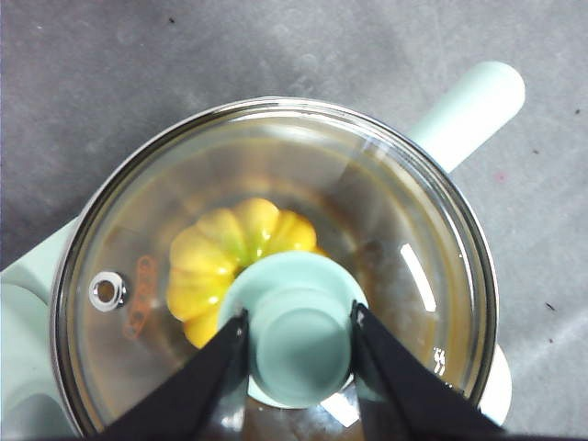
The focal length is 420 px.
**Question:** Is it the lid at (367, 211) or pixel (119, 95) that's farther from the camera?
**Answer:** pixel (119, 95)

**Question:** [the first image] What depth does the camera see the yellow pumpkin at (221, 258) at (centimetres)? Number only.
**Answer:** 16.9

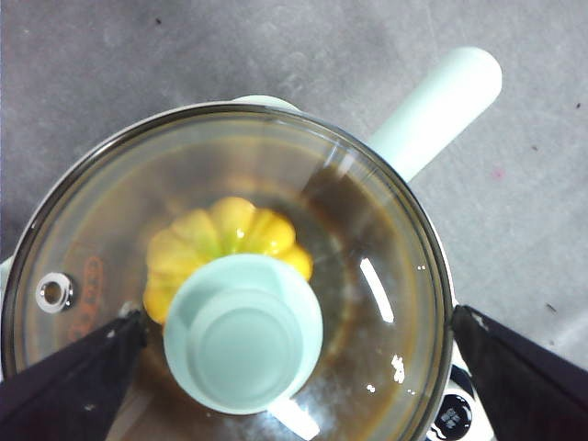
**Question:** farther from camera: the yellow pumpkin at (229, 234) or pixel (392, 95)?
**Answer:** pixel (392, 95)

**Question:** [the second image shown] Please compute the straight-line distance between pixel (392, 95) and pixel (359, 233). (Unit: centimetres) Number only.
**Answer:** 19.2

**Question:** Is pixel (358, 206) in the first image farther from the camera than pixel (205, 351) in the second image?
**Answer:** Yep.

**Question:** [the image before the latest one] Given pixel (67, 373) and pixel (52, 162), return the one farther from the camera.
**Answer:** pixel (52, 162)

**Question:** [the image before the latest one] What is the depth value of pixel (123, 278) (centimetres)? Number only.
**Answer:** 15.4

